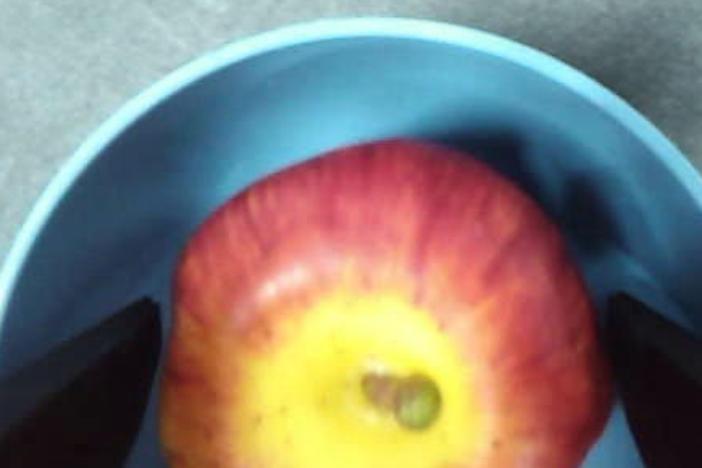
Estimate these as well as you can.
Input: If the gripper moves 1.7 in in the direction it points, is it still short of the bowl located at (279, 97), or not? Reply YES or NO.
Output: NO
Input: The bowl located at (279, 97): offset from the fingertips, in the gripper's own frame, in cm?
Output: 1.9 cm to the left, 3.4 cm up, 1.8 cm forward
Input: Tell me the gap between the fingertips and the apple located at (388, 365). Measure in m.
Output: 0.026 m
